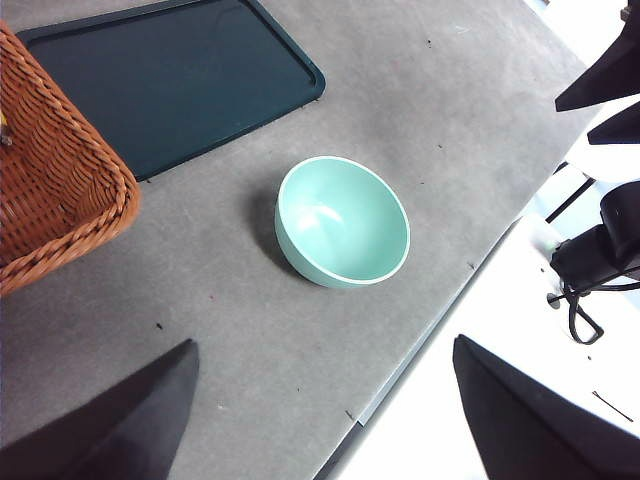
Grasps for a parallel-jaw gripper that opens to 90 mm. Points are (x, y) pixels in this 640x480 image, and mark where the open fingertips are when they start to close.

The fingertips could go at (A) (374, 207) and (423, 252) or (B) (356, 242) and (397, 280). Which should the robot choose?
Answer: B

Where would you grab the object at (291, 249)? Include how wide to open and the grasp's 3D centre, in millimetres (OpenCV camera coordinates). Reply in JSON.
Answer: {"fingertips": [[348, 237], [409, 283]], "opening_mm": 68, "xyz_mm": [45, 18, 402]}

